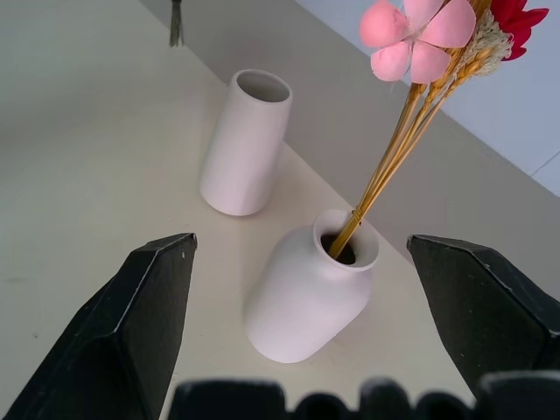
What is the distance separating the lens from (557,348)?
2.26 inches

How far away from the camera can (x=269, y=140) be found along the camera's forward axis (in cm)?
32.2

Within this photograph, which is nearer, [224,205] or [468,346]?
[468,346]

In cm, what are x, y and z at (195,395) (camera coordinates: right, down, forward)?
(-1.1, 2.7, 4.9)

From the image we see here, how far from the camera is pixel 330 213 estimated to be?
234 mm

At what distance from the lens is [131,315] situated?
0.200ft

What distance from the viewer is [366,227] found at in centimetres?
23.1

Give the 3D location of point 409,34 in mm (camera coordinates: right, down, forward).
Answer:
(61, -79, 155)

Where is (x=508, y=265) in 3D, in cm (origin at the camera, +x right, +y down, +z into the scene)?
(4.9, 1.2, 7.1)

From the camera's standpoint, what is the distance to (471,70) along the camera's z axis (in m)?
0.172

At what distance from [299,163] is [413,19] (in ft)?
1.114

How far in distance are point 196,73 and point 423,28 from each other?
1.545 feet

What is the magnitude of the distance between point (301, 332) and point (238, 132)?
0.178 meters

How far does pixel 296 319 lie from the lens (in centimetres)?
24.9

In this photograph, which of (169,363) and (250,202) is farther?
(250,202)

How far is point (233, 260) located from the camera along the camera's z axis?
14.01 inches

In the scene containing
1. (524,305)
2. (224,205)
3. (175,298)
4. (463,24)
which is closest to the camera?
(524,305)

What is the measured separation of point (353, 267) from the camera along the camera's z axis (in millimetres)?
215

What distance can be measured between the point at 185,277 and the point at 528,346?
0.078 m

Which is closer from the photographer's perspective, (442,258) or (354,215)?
(442,258)

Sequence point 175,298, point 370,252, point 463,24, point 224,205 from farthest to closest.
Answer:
point 224,205 > point 370,252 > point 463,24 > point 175,298

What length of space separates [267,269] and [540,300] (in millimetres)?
214

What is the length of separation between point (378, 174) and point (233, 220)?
0.212m
